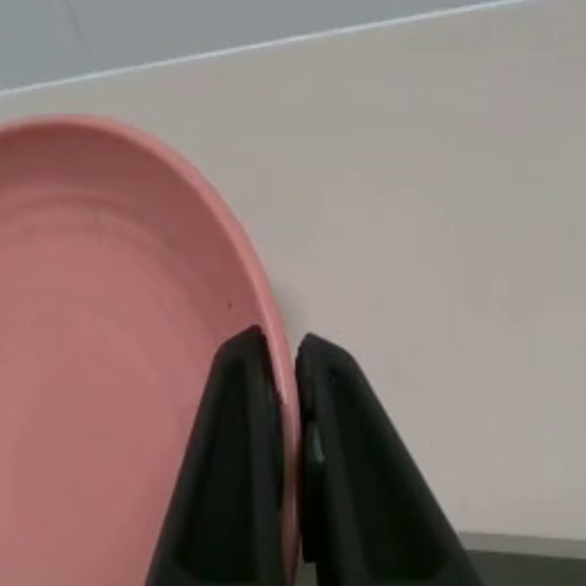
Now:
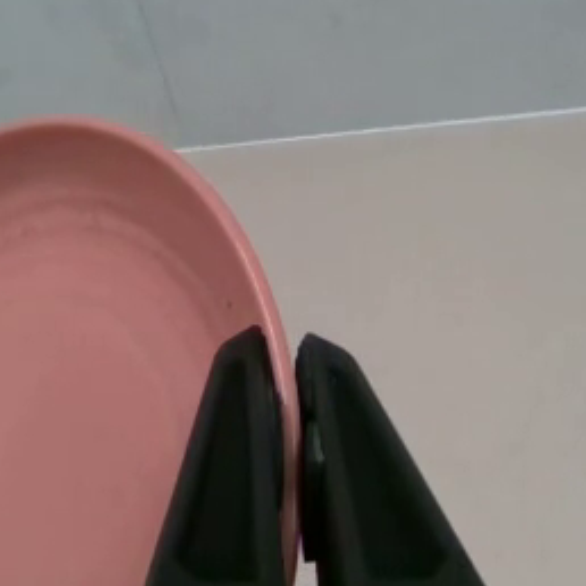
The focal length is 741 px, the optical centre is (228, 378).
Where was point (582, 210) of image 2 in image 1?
[502, 110]
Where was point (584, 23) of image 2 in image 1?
out of view
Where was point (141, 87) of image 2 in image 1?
[48, 16]
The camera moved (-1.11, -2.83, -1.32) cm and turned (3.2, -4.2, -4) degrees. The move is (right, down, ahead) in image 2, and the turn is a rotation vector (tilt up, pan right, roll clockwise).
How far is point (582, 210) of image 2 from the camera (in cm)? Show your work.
Same point in image 1: (502, 110)
Lens distortion: small
Corrected for the turn = (502, 110) rotated by (-3.2, 4.2, 4) degrees = (577, 170)
Parallax in y = 170 − 210 = -40 px
Pixels from centre = 170 − 378 = -208 px
Depth = (focal length × move down − pixels from centre × move ahead) ÷ parallax = (741 × (-2.83) − (-208) × (-1.32)) ÷ (-40) = (-2097.03 − 274.56) ÷ (-40) = -2371.59 ÷ (-40) = 59.3 cm
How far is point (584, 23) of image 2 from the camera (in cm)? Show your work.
Same point in image 1: out of view, so can't triangulate
Depth by eye ≈ 68.4 cm
